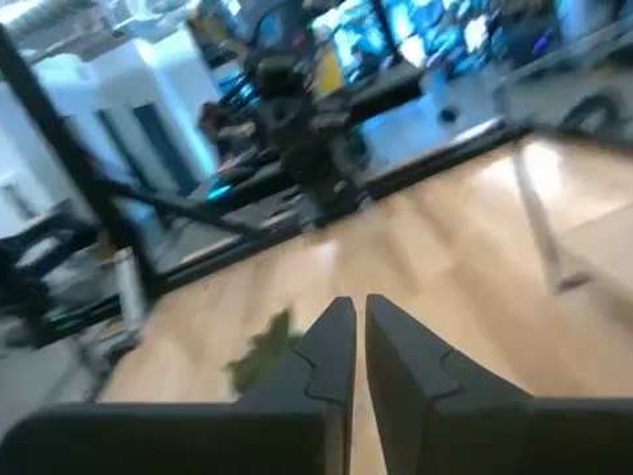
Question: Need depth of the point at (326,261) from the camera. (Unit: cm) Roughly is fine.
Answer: 62

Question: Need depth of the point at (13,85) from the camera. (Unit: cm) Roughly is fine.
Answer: 66

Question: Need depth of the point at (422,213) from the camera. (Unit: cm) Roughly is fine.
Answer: 63

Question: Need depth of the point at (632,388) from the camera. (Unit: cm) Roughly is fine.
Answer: 25

